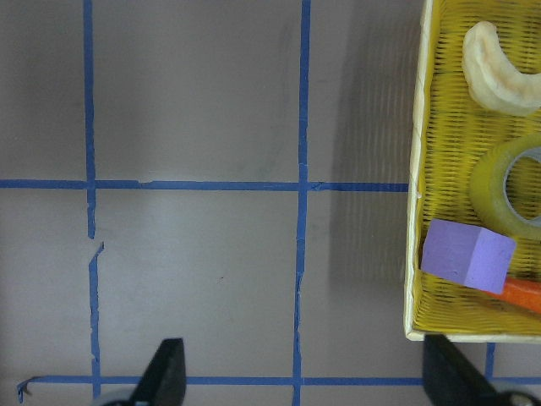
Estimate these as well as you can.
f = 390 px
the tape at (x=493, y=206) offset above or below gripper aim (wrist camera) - 1.2 in up
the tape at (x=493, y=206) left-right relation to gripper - right
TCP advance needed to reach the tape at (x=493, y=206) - 9.8 in
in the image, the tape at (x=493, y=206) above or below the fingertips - above
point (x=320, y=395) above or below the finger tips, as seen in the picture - below
